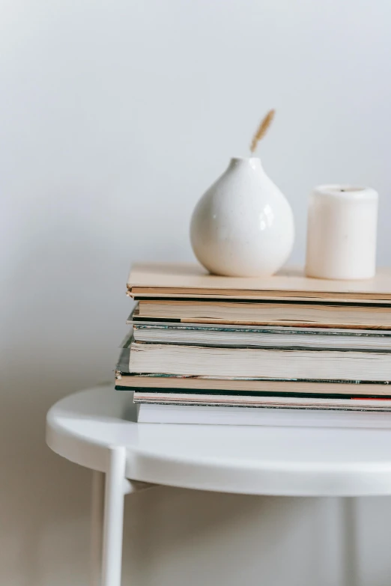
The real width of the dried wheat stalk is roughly 9 millimeters.
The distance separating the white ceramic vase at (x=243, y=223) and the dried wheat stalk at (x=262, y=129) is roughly 104 millimeters.
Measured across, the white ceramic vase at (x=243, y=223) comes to 97 millimeters.
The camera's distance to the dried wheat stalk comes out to 1042 millimeters.
